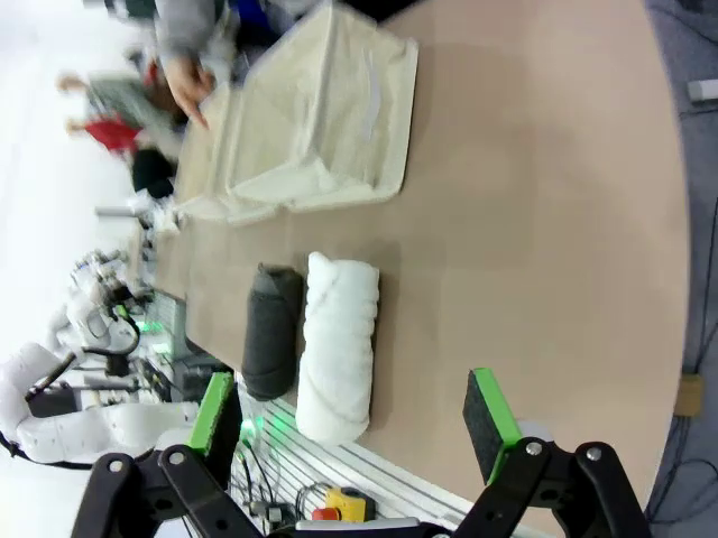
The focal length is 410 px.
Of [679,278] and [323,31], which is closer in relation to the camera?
[679,278]

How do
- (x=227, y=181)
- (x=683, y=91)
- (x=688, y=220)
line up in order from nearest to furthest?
(x=688, y=220) < (x=227, y=181) < (x=683, y=91)

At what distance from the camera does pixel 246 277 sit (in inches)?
32.11

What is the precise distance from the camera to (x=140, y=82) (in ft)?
7.323

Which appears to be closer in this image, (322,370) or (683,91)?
(322,370)

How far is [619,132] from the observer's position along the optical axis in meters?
0.267

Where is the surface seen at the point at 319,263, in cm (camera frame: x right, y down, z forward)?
(-4.6, -1.5, 46.2)

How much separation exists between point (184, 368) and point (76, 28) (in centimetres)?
449.3

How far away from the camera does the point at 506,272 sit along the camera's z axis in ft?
1.144

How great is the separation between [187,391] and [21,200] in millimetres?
3449

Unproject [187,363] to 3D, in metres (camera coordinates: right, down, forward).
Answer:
(-0.950, 0.479, 2.074)

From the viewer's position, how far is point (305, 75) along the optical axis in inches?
23.46

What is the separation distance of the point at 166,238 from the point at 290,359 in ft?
8.194

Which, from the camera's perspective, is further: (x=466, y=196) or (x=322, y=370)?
(x=322, y=370)

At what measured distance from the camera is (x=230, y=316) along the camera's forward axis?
34.16 inches

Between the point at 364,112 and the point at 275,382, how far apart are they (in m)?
0.398

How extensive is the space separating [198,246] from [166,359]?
129.4 cm

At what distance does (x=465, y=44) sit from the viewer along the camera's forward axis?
0.406 metres

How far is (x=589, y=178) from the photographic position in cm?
28.9

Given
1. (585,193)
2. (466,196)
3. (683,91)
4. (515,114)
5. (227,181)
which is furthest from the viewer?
(683,91)

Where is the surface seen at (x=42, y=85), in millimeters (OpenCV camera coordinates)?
(-3876, -2334, 3440)

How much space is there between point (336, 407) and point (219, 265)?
0.648m

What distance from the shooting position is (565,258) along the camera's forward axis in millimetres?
303
